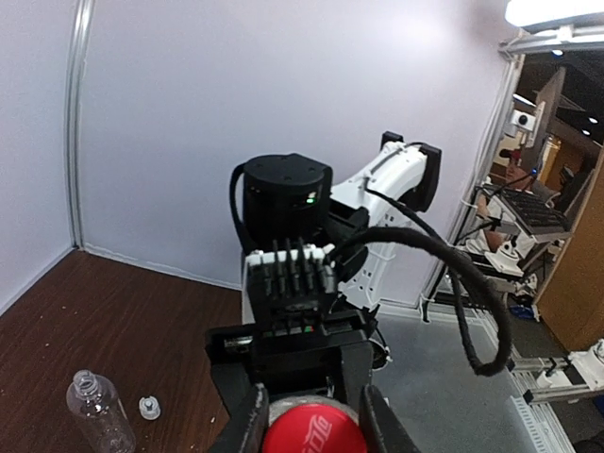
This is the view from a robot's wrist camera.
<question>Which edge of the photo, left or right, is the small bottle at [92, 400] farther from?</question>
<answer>right</answer>
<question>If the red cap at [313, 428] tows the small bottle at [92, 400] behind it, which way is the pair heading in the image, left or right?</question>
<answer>right</answer>
